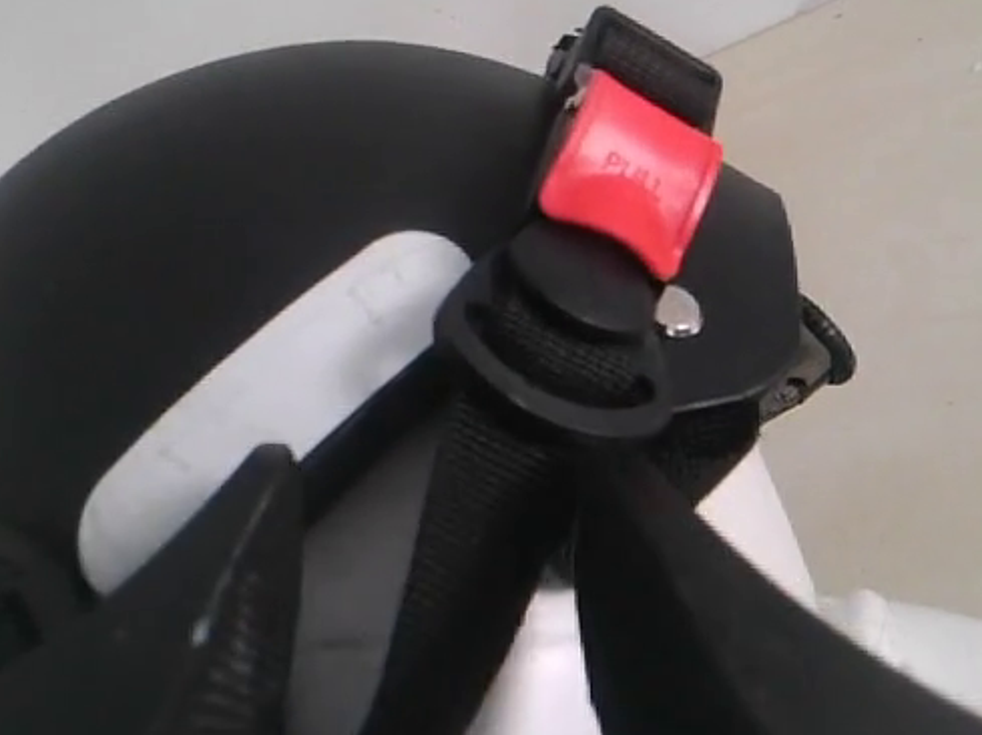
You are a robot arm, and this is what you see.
Query: For the fingertips to meet the black woven strap at (x=470, y=591), what sideways, vertical and forward/back shift is required?
Result: Seen from the gripper's frame, the fingertips reach the black woven strap at (x=470, y=591) by moving 3 mm to the right, 3 mm down and 10 mm back.
Query: How much must you move, and which ways, to put your fingers on the red plastic buckle at (x=625, y=181)?
Result: To touch the red plastic buckle at (x=625, y=181), the robot must shift its gripper 26 mm to the right, 32 mm up and 32 mm forward.
